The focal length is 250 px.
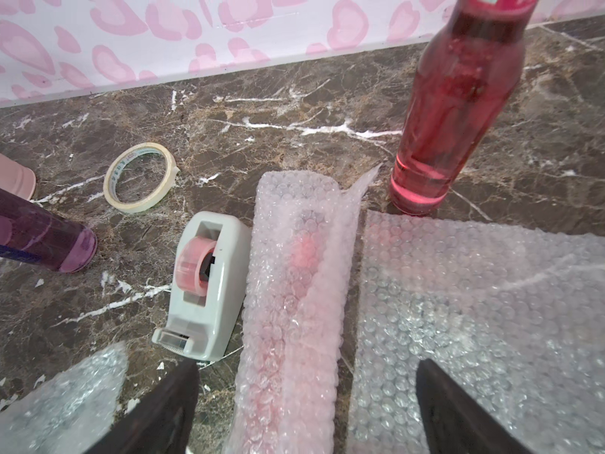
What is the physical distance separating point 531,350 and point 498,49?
0.199 meters

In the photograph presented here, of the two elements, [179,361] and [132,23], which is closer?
[179,361]

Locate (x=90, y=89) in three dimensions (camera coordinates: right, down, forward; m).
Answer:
(-0.353, -0.213, 0.426)

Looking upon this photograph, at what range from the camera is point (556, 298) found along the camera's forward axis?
201 millimetres

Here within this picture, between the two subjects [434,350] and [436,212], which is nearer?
[434,350]

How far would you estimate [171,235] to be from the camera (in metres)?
0.289

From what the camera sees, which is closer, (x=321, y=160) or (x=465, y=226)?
(x=465, y=226)

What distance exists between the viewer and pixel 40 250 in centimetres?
24.8

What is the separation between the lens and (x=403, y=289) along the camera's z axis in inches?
8.75

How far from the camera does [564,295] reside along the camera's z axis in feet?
0.661

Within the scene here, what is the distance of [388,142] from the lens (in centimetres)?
28.8

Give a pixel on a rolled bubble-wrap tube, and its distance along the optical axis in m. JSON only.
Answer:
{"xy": [294, 295], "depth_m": 0.179}

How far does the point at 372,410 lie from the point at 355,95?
1.026 feet

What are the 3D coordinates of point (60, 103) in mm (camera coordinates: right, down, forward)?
(-395, -187, 419)

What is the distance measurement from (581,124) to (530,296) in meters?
0.188

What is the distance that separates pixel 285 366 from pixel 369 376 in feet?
0.275

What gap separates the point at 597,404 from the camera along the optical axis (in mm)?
174

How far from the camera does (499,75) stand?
0.414 ft
